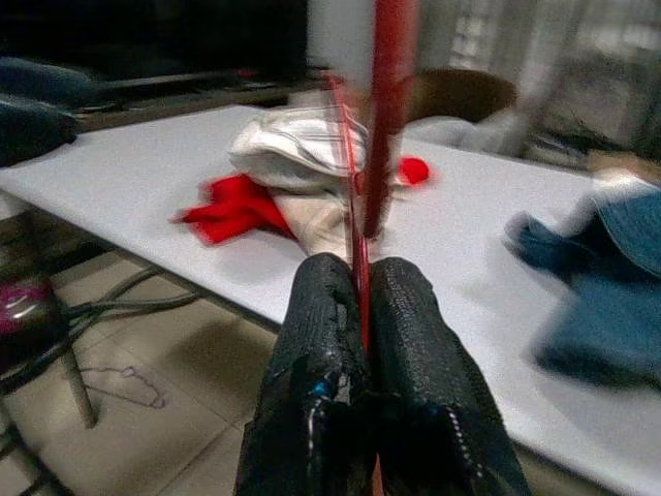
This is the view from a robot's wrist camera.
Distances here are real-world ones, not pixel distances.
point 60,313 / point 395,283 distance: 95 cm
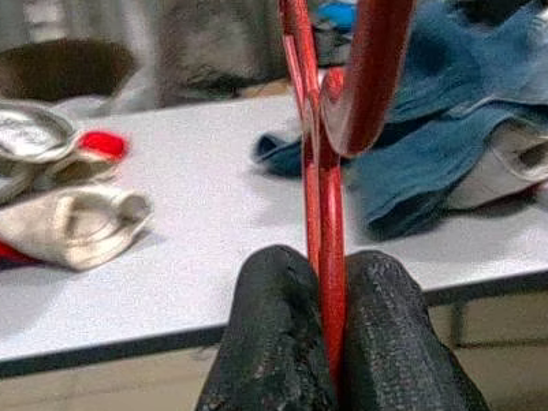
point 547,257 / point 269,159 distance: 30 cm
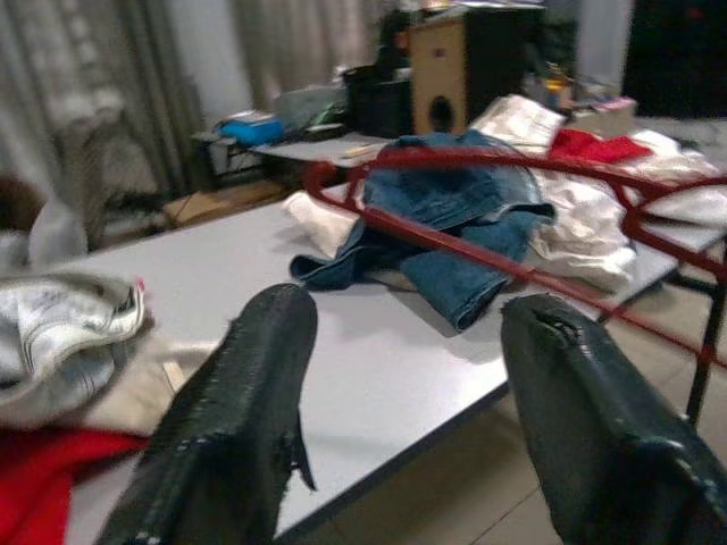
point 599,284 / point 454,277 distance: 17 cm
